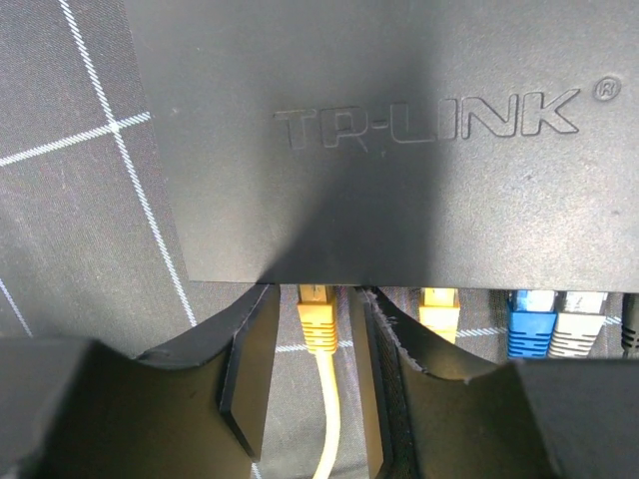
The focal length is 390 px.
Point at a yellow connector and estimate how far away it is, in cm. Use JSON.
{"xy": [440, 301], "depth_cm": 12.9}
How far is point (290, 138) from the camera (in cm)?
11.1
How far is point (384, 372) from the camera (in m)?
0.082
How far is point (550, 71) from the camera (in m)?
0.091
